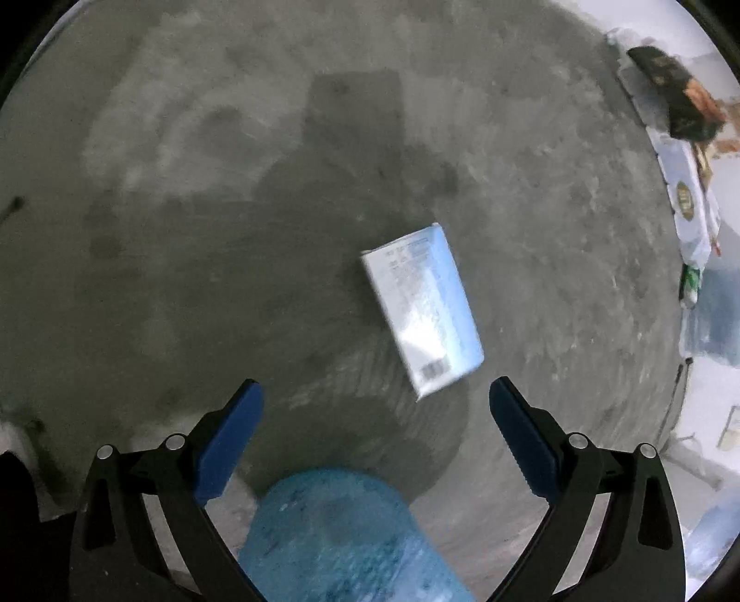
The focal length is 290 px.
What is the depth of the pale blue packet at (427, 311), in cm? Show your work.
Physical span ≈ 5.8 cm
Opposite edges: (389, 327), (466, 295)
Span in the image = √((466 − 389)² + (327 − 295)²) = 83 px
Depth = focal length × physical span ÷ span in the image = 290 × 5.8 ÷ 83 = 20.3 cm
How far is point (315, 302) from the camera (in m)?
0.194
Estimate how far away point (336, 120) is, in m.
0.180
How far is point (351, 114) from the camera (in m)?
0.181
